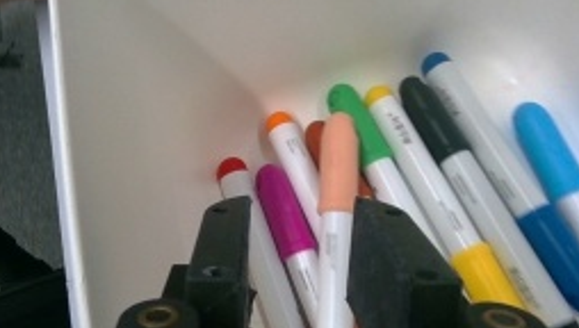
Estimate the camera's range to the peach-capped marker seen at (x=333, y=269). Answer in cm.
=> Roughly 20.4 cm from the viewpoint.
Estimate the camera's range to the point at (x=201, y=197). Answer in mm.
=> About 194 mm from the camera.
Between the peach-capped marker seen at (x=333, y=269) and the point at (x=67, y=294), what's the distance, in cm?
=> They're about 27.5 cm apart.
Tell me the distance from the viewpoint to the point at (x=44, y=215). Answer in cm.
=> 102.3 cm from the camera.
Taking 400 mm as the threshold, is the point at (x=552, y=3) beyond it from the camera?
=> nope
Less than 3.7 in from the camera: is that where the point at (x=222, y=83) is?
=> nope
